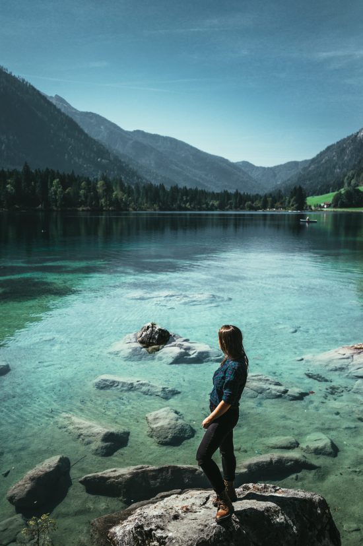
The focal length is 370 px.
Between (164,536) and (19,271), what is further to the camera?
(19,271)

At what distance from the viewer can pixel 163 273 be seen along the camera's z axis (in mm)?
41500

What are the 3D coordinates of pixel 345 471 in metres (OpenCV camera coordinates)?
(4.25, 5.15, 9.69)

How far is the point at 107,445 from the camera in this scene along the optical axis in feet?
35.3

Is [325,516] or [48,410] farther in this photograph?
[48,410]

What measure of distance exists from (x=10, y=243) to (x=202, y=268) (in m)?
39.4

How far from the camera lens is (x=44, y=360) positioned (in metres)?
17.7

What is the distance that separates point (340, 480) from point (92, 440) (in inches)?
266

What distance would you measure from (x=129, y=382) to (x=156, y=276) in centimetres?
2452

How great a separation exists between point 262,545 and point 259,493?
1089 millimetres

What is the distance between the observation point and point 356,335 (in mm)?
21359

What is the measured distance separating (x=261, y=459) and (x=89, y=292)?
24.5m

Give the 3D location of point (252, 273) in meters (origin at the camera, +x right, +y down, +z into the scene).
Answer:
(7.96, 0.07, 41.94)

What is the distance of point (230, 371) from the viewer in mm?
6371

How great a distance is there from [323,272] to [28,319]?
3206cm

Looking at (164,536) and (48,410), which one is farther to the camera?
(48,410)

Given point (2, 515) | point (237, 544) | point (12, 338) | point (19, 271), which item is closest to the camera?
point (237, 544)

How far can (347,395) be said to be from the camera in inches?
547

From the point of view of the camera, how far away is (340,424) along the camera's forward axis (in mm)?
11961

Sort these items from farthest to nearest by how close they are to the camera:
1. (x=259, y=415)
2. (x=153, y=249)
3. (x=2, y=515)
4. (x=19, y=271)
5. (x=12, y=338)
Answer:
(x=153, y=249), (x=19, y=271), (x=12, y=338), (x=259, y=415), (x=2, y=515)

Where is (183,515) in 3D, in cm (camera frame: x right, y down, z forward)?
(3, 390, 600)

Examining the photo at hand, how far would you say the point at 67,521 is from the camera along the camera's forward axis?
8133mm

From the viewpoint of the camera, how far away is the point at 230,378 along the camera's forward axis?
20.7 feet
